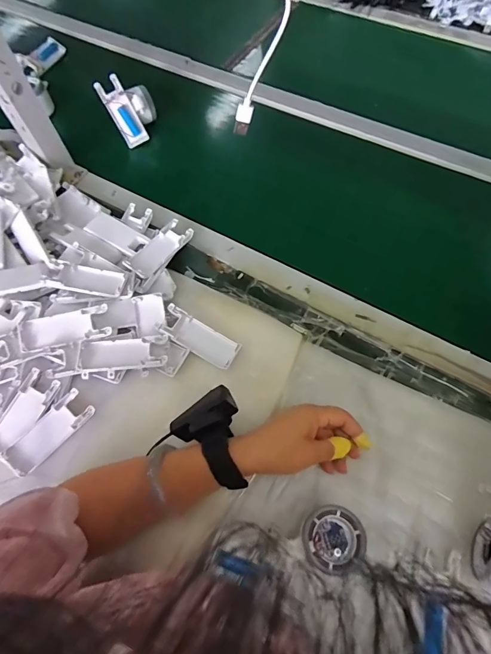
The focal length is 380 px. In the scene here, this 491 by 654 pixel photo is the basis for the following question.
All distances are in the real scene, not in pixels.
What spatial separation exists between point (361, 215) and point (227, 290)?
1.427 feet

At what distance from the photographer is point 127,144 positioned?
674 millimetres

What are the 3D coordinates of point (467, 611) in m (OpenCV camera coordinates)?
(0.203, 0.261, 0.350)

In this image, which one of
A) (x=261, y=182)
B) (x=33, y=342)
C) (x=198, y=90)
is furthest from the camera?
(x=261, y=182)

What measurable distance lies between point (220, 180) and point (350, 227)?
0.295 meters

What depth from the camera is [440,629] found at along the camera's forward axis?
34.9cm

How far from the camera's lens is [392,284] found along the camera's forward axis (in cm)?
84.9

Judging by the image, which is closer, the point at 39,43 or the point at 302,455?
the point at 302,455

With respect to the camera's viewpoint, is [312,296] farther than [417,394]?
Yes

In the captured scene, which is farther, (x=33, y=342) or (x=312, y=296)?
(x=312, y=296)

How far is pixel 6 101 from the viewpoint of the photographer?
0.527 m

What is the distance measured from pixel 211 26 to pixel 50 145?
0.735m

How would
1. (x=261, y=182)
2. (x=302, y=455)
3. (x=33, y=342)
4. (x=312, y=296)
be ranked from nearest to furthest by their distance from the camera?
(x=302, y=455) → (x=33, y=342) → (x=312, y=296) → (x=261, y=182)

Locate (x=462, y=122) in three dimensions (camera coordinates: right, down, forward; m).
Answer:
(0.408, -0.386, 0.718)

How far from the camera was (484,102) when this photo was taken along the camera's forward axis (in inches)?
27.87

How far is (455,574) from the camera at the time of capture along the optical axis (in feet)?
1.219

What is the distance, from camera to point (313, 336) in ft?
1.613

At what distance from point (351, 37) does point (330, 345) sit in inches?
25.38

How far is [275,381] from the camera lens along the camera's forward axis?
1.520ft

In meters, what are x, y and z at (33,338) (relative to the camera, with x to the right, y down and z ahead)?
(-0.255, 0.013, 0.459)

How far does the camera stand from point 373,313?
50.4 cm

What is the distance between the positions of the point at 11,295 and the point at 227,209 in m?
0.433

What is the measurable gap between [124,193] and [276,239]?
1.071 ft
